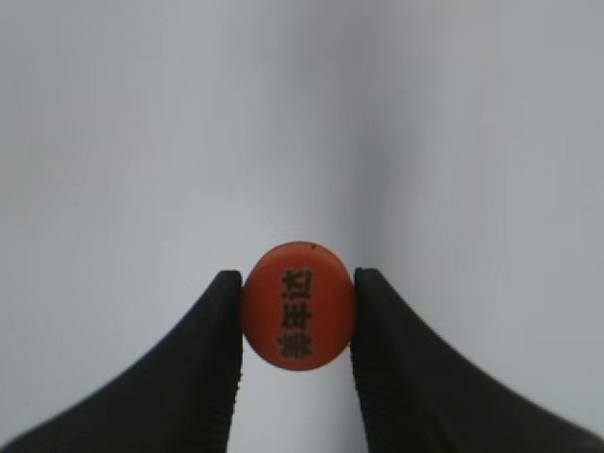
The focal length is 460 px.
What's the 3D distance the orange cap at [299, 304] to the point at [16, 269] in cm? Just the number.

27.9

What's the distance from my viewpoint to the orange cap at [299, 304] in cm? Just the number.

10.8

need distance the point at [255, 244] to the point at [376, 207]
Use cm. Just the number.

8.6

